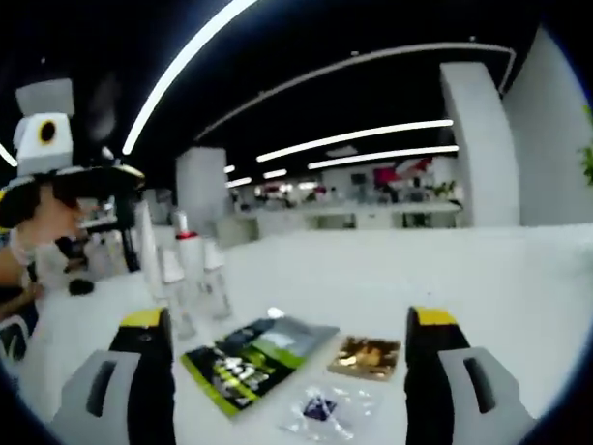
[request] Which sits in front relative to the camera, the surface at (207, 127) or the green-black pouch at (256, 355)?
[reply] the green-black pouch at (256, 355)
[request] At what distance from the camera does the gold packet at (368, 357) appear?
[reply] 0.17 m
[request] What is the range offset of the surface at (335, 65) behind the surface at (283, 302)?
[reply] 1.71 m
[request] What is the depth value of the surface at (373, 372)?
[reply] 0.14 m
[request] The gold packet at (368, 357) from the green-black pouch at (256, 355), distance?
[reply] 0.12 m
